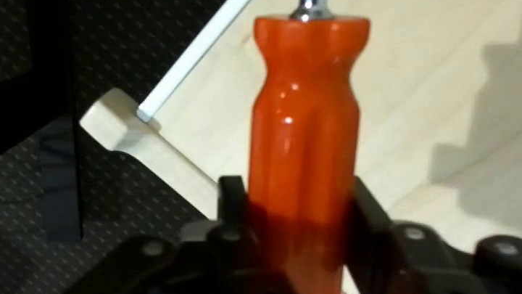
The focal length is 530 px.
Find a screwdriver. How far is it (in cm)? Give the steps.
Pixel: (311, 41)
Edge pixels: (257, 96), (358, 106)
Size in pixels = sqrt((358 - 257)^2 + (106 - 96)^2) = 101 px
Actual size ≈ 2.7 cm
Depth = focal length * actual size / size in pixels = 530 * 2.7 / 101 = 14.2 cm
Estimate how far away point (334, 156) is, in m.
0.144
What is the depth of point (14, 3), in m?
1.003
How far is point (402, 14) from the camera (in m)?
0.263
